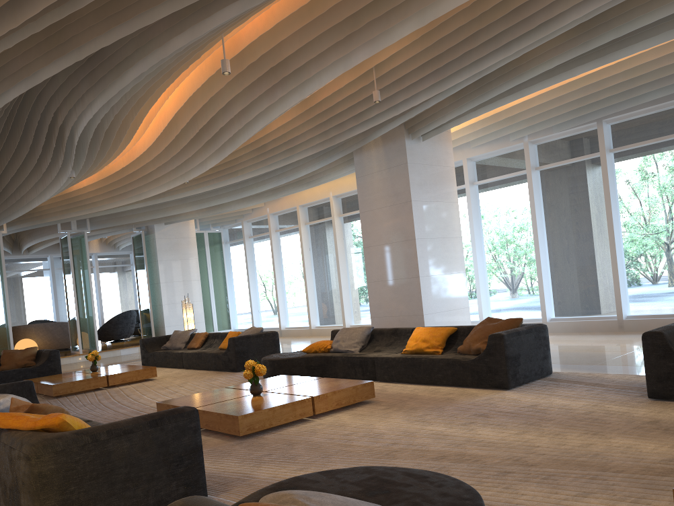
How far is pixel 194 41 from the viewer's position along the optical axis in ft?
18.4

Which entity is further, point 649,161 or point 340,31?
point 649,161

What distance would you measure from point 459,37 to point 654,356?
3.91 metres

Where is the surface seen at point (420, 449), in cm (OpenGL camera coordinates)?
(59, -139, -412)

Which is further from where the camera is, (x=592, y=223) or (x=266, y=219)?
(x=266, y=219)

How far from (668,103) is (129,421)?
9.17m

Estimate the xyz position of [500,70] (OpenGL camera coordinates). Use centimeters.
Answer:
(206, 230, -762)

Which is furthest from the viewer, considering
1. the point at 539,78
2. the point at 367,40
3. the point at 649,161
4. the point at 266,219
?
the point at 266,219

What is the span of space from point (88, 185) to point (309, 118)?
6.26 m

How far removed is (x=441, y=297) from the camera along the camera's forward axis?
394 inches

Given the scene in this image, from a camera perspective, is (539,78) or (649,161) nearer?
(539,78)

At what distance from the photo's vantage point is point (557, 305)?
10.7 m

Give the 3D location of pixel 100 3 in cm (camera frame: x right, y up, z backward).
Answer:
(-196, 206, -514)

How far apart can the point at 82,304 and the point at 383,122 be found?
36.2 ft

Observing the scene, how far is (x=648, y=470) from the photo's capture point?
3217 mm

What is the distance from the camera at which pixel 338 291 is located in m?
15.3

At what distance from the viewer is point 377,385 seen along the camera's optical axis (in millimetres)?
6943

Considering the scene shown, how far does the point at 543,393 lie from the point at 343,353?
308 centimetres

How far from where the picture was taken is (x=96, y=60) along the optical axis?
6.35 metres

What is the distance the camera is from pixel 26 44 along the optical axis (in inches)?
229

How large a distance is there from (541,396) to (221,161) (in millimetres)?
8157

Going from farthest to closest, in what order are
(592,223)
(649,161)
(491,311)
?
(491,311), (592,223), (649,161)

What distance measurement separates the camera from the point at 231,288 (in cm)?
1911
